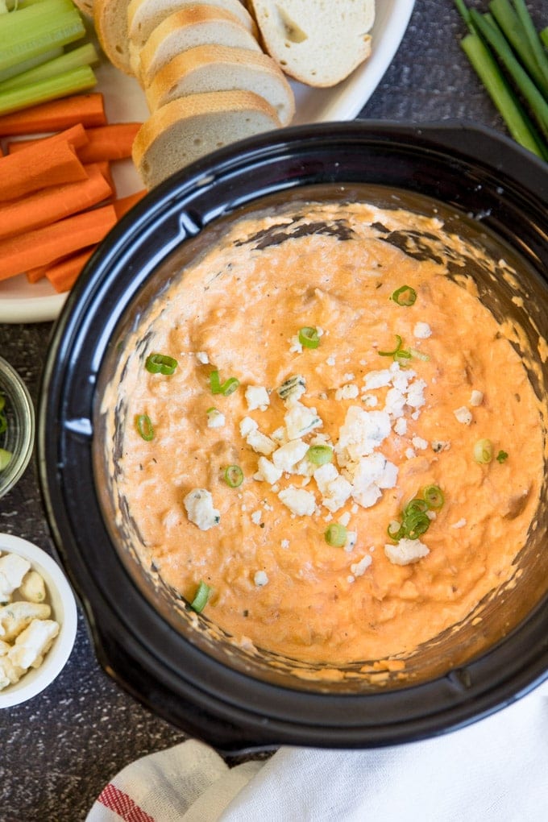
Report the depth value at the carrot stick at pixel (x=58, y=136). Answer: The estimated depth of the carrot stick at pixel (x=58, y=136) from the camera is 65.6 centimetres.
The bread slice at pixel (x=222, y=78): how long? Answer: In the real world, the longest dimension of the bread slice at pixel (x=222, y=78) is about 6.2 centimetres.
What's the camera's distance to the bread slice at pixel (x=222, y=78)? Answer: The distance between the lens and the bread slice at pixel (x=222, y=78) is 61.8 centimetres.
